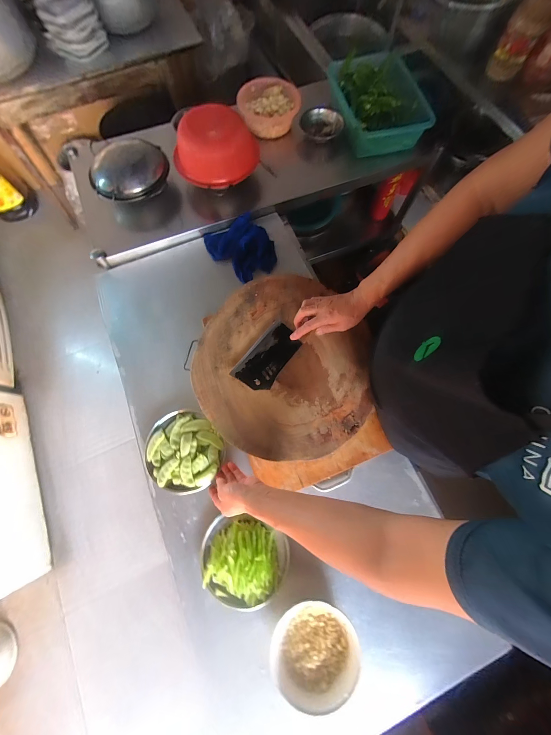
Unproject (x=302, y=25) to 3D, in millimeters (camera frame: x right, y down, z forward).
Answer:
(100, -1261, 980)

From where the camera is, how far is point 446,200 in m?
0.399

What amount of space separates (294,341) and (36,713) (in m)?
1.711

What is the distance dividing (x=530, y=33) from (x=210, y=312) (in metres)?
1.011

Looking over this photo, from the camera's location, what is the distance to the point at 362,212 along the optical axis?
127.5cm

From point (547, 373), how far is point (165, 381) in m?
0.696

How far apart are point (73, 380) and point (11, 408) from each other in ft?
0.898

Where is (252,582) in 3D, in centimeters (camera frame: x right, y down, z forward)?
(-4.5, 42.8, 53.0)

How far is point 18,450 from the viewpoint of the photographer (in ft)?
3.835

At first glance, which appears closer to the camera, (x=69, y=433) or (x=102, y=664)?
(x=102, y=664)

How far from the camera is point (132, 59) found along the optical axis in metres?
1.051

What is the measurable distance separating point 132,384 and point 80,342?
1.101m

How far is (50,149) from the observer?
1.470 m

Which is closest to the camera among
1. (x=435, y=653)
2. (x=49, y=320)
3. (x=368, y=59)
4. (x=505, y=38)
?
(x=435, y=653)

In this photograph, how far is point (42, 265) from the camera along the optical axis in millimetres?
1467

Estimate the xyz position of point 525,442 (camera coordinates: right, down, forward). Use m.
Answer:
(0.213, 0.064, 0.227)

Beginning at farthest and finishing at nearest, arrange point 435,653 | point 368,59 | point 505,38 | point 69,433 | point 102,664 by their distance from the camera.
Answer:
point 69,433
point 102,664
point 368,59
point 505,38
point 435,653

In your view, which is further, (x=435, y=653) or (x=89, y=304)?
(x=89, y=304)

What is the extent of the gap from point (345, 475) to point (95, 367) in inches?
57.34

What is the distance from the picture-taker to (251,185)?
2.832 feet

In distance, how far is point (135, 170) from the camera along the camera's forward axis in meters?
0.726

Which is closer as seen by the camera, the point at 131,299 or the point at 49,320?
the point at 131,299

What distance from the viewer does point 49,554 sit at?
1106mm
